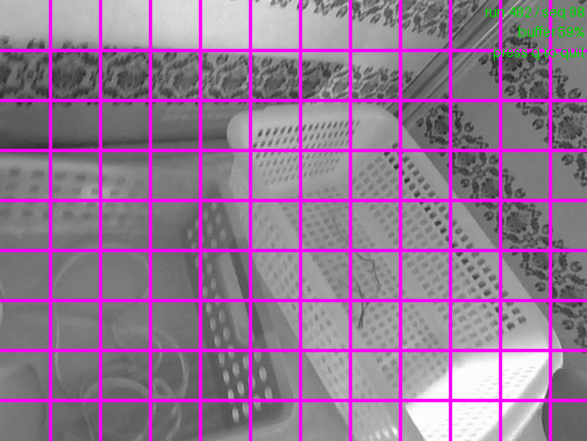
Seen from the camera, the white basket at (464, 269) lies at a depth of 22.5 in.
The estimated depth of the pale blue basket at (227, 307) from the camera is 15.8 in.
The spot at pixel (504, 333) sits 21.6 in from the camera.
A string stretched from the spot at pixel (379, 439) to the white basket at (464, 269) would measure 9.3 in.
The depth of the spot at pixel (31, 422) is 3.6 in.
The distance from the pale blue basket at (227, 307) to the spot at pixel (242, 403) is 2.9 in.
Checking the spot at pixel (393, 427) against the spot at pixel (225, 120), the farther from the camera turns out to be the spot at pixel (225, 120).
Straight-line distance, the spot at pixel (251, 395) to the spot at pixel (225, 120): 13.3 in.
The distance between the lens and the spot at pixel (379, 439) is 16.2 in.
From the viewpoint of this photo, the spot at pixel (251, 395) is 14.5 in away.
